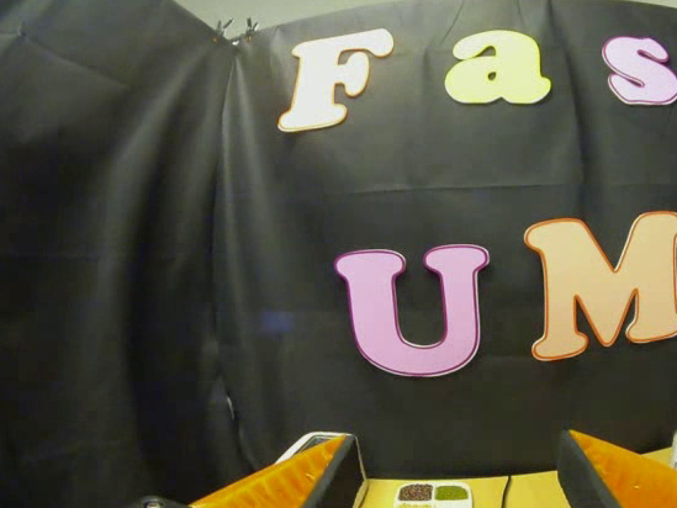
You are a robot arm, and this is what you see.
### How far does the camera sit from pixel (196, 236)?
89.8 cm

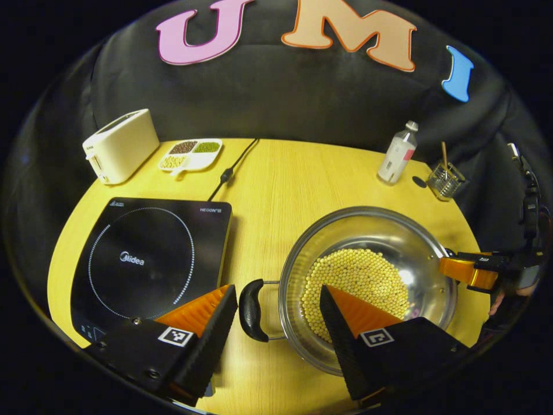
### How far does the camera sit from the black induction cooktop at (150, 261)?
19.9 cm

